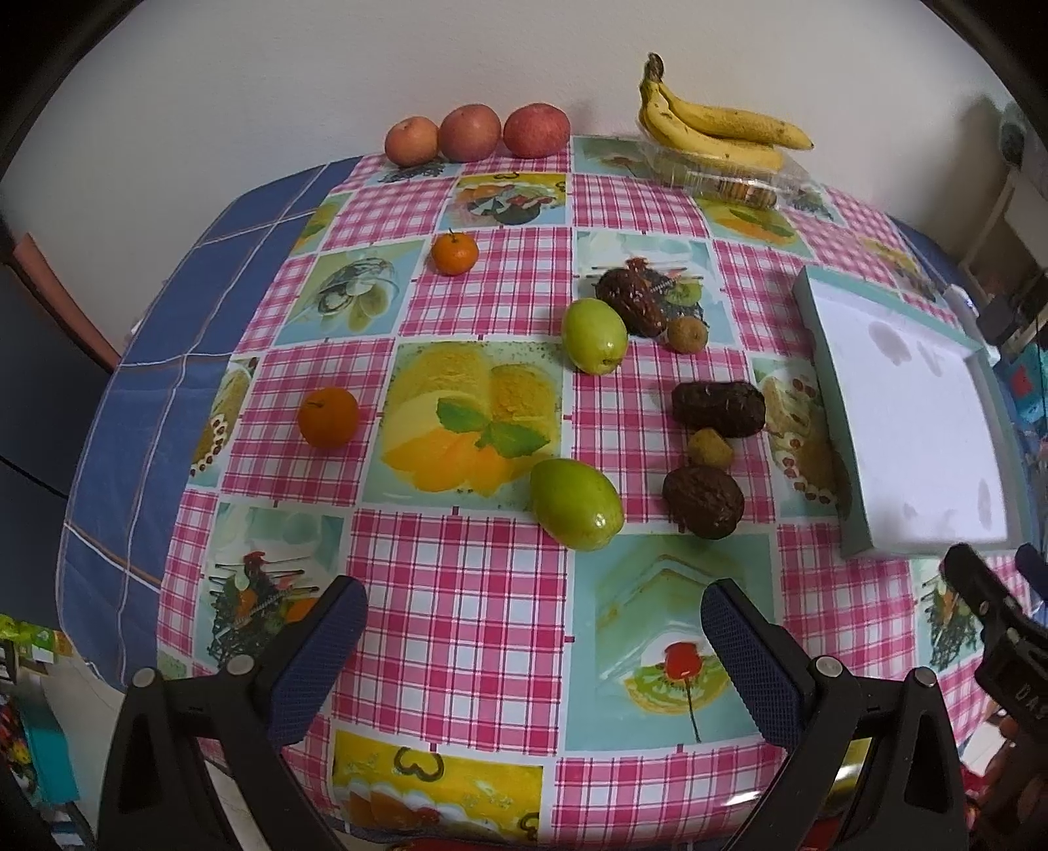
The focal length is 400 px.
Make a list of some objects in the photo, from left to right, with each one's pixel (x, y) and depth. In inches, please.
orange fruit: [327, 418]; 8.2 in
red apple: [412, 141]; 13.7 in
orange fruit: [452, 253]; 10.4 in
red apple: [469, 133]; 13.2 in
red apple: [535, 130]; 13.0 in
green fruit: [574, 502]; 7.1 in
green fruit: [595, 337]; 8.5 in
small brown fruit: [625, 290]; 9.3 in
small brown fruit: [688, 334]; 9.0 in
clear plastic container: [702, 176]; 11.7 in
small brown fruit: [705, 501]; 7.2 in
small brown fruit: [706, 447]; 7.9 in
small brown fruit: [733, 409]; 7.7 in

